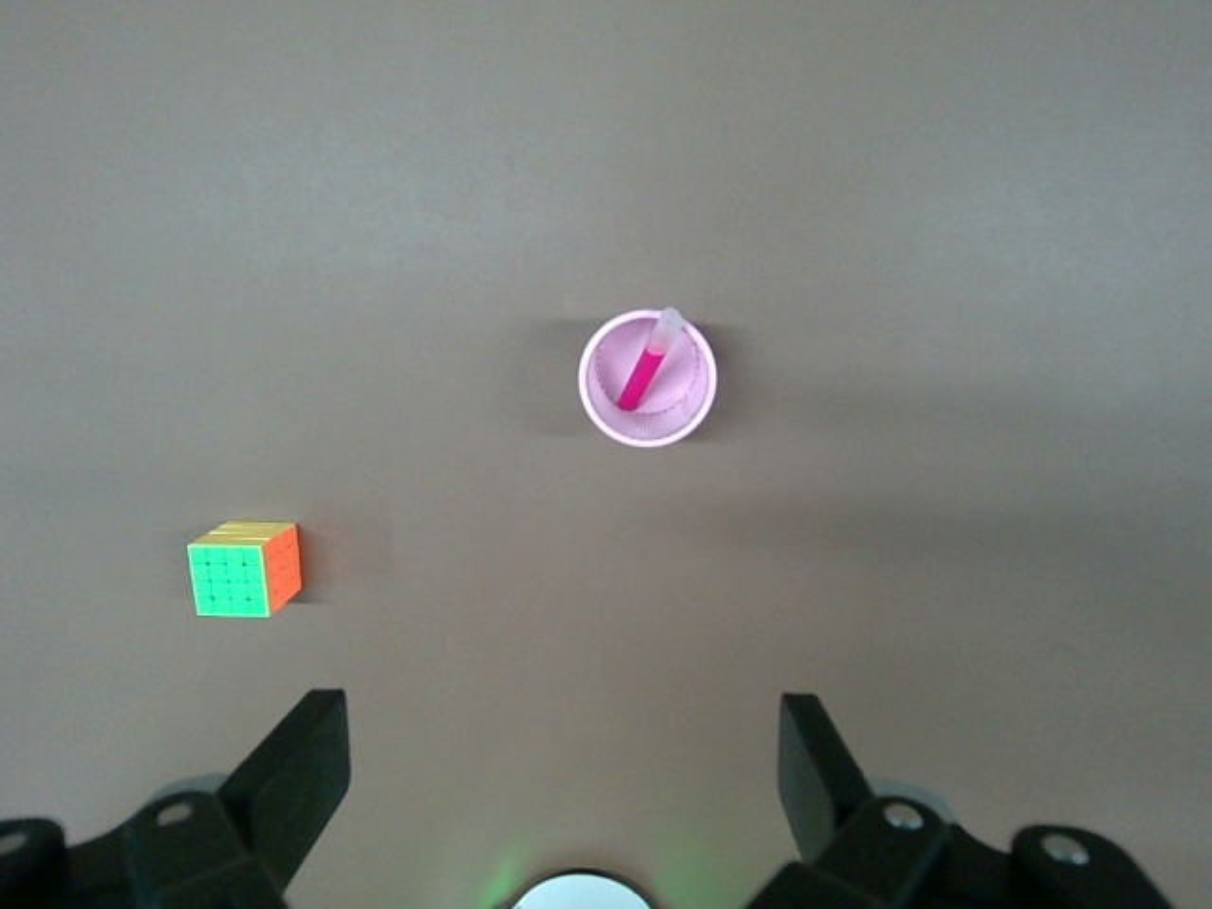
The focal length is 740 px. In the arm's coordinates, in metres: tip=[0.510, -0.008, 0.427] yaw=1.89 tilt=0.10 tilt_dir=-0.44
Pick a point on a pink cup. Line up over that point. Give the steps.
Pink cup: pixel (646, 421)
Where the gripper would land: (635, 454)
Offset right in the image ≈ 0.011 m
Offset up in the image ≈ 0.029 m
Image right, in the arm's axes = (cos(yaw), sin(yaw)) = (cos(1.89), sin(1.89)) = (-0.314, 0.949)
Image up, in the arm's axes = (-sin(yaw), cos(yaw)) = (-0.949, -0.314)
Move = offset right × image right + offset up × image up = 0.011 × (-0.314, 0.949) + 0.029 × (-0.949, -0.314) = (-0.031, 0.001) m
Goal = tip + move = (0.510, -0.008) + (-0.031, 0.001) = (0.479, -0.007) m
Length of the move = √((-0.031)² + 0.001²) = 0.031 m
Lined up before moving (within 0.02 m)? 0.031 ≥ 0.02, so no
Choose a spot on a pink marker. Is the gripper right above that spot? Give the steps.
Pink marker: pixel (671, 320)
Where the gripper would land: (635, 454)
Offset right in the image ≈ 0.028 m
Offset up in the image ≈ 0.100 m
Image right, in the arm's axes = (cos(yaw), sin(yaw)) = (cos(1.89), sin(1.89)) = (-0.314, 0.949)
Image up, in the arm's axes = (-sin(yaw), cos(yaw)) = (-0.949, -0.314)
Move = offset right × image right + offset up × image up = 0.028 × (-0.314, 0.949) + 0.100 × (-0.949, -0.314) = (-0.104, -0.005) m
Goal = tip + move = (0.510, -0.008) + (-0.104, -0.005) = (0.406, -0.013) m
Length of the move = √((-0.104)² + (-0.005)²) = 0.104 m
Lined up (within 0.02 m)? 0.104 ≥ 0.02, so no
